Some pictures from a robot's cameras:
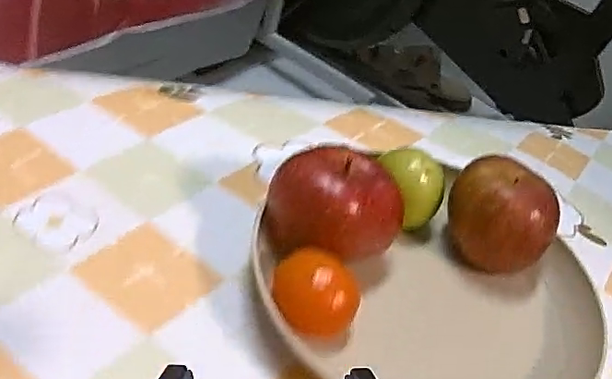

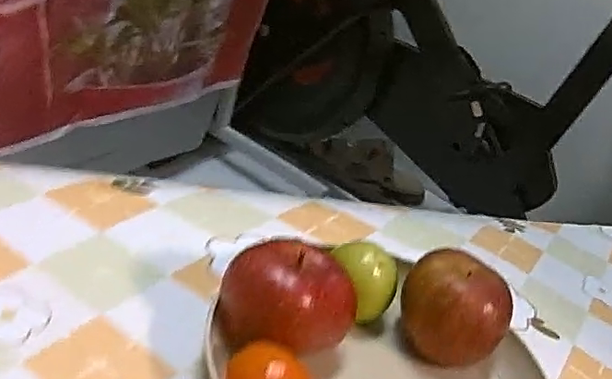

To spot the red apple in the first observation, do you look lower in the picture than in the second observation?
no
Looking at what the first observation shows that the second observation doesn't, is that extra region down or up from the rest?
down
